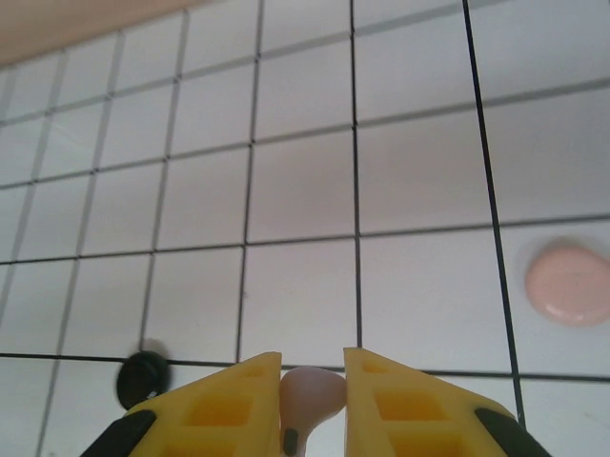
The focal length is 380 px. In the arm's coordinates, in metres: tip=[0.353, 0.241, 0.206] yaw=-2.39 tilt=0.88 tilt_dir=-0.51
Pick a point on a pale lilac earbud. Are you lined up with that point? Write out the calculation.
Pale lilac earbud: pixel (311, 392)
Spot straight below the gripper: (313, 371)
Gap right in the picture: about -0.001 m
Gap up in the picture: about -0.005 m
Picture right, in the arm's axes = (cos(yaw), sin(yaw)) = (cos(-2.39), sin(-2.39)) = (-0.731, -0.683)
Picture up, in the arm's axes = (-sin(yaw), cos(yaw)) = (0.683, -0.731)
Move = gap right * picture right + gap up * picture up = -0.001 * (-0.731, -0.683) + (-0.005) * (0.683, -0.731) = (-0.003, 0.004) m
Target = tip + move = (0.353, 0.241) + (-0.003, 0.004) = (0.350, 0.245) m
Distance to move = sqrt((-0.003)^2 + 0.004^2) = 0.005 m
Lined up (within 0.02 m)? 0.005 < 0.02, so yes
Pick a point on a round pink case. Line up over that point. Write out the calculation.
Round pink case: pixel (569, 284)
Spot straight below the gripper: (313, 371)
Gap right in the picture: about 0.103 m
Gap up in the picture: about 0.049 m
Picture right, in the arm's axes = (cos(yaw), sin(yaw)) = (cos(-2.39), sin(-2.39)) = (-0.731, -0.683)
Picture up, in the arm's axes = (-sin(yaw), cos(yaw)) = (0.683, -0.731)
Move = gap right * picture right + gap up * picture up = 0.103 * (-0.731, -0.683) + 0.049 * (0.683, -0.731) = (-0.042, -0.106) m
Target = tip + move = (0.353, 0.241) + (-0.042, -0.106) = (0.311, 0.135) m
Distance to move = sqrt((-0.042)^2 + (-0.106)^2) = 0.114 m
Already lined up (within 0.02 m)? 0.114 >= 0.02, so no
